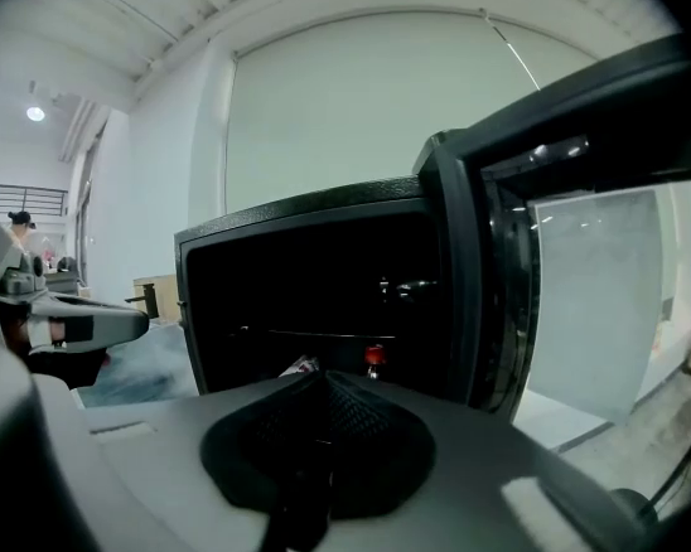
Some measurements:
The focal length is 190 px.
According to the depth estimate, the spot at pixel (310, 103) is 76cm from the camera.
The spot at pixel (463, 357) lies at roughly 11cm from the camera.
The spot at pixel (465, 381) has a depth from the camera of 11cm.
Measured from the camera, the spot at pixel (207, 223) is 22cm away.
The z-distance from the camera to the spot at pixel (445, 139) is 11cm.
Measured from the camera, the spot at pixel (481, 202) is 10cm away.
